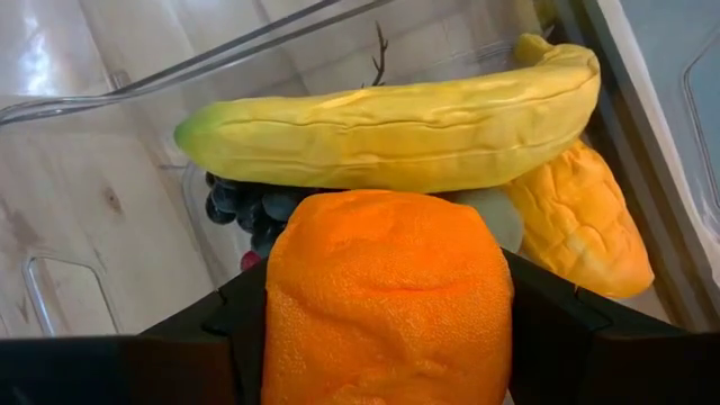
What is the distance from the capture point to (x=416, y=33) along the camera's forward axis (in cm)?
21.3

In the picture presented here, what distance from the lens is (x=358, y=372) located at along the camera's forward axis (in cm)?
7.4

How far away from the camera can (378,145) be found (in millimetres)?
127

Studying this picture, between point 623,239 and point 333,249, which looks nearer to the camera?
point 333,249

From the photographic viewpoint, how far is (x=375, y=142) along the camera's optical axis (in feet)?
0.41

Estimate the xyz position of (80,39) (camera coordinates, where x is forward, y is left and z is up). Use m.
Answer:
(0.227, 0.174, 0.102)

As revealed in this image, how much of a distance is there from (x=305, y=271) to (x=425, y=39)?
0.18 metres

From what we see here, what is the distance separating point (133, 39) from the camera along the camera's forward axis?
22.4 cm

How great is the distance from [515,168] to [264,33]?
167mm

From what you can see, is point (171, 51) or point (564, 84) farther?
point (171, 51)

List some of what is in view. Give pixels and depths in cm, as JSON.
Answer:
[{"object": "yellow banana", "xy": [393, 128], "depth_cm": 12.5}, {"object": "orange fruit", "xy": [387, 304], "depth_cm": 7.5}]

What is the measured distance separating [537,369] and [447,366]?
18 mm

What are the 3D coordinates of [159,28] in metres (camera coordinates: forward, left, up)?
(0.223, 0.122, 0.107)

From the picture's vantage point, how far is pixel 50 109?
0.763 feet

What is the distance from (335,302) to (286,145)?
0.07 m

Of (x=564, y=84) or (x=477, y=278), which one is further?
(x=564, y=84)

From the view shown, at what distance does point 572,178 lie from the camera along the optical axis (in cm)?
17.1

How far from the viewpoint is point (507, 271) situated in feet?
0.27
